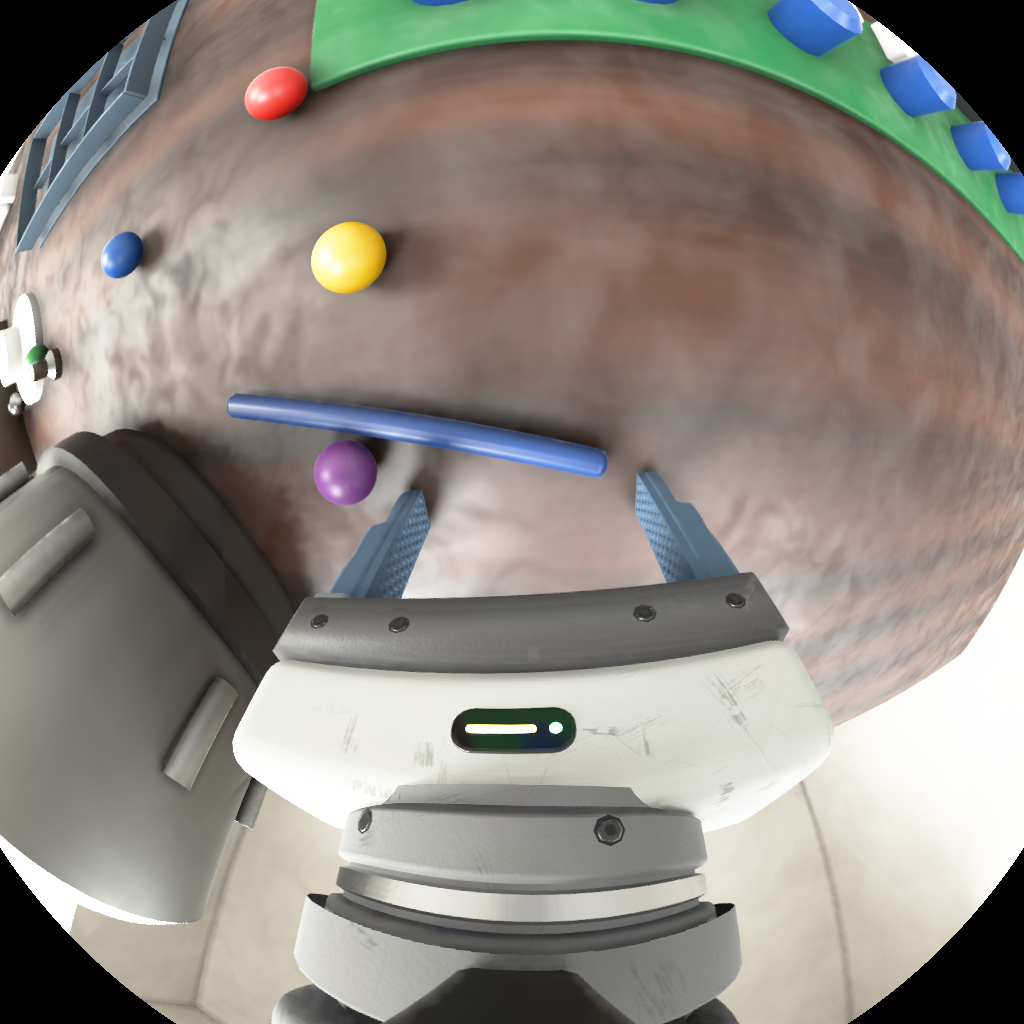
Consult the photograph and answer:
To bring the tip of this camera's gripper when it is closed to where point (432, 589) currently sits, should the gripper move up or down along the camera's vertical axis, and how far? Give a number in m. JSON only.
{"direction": "down", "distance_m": 0.047}

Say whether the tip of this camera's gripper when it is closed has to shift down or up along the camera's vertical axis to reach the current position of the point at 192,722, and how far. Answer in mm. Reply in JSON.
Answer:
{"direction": "down", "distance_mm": 102}

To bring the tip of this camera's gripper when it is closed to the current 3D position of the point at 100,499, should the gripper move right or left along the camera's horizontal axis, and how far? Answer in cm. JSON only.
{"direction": "left", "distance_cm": 21.8}

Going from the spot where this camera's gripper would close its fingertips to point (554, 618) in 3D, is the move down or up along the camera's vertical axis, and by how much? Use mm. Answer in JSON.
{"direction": "down", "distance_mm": 26}

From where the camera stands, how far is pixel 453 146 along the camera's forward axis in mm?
89

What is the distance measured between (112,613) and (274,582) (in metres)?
0.111

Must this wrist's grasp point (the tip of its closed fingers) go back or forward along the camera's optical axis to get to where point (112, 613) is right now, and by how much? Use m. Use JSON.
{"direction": "back", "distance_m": 0.075}

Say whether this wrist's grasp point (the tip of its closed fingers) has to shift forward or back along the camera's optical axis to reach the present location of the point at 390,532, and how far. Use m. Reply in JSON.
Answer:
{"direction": "back", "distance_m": 0.031}

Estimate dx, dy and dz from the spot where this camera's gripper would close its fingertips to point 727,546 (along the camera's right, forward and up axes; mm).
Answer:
(106, 8, -23)

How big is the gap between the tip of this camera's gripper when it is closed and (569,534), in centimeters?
2.6

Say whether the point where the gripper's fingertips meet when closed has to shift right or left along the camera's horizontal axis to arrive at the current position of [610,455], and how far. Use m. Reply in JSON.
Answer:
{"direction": "right", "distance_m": 0.034}

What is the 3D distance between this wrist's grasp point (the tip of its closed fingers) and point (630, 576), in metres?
0.069

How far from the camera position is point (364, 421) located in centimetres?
13.7

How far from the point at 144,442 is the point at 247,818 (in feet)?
0.819

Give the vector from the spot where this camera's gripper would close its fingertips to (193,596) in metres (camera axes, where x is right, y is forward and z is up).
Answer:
(-0.163, -0.034, -0.046)

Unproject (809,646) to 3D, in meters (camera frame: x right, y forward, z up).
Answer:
(0.241, 0.217, -0.109)

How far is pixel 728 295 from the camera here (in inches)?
4.44

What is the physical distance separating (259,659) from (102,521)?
4.49 inches

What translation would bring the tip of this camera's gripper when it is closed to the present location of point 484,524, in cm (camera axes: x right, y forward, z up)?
(-2.1, 0.7, -1.1)

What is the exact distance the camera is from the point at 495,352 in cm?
13.2
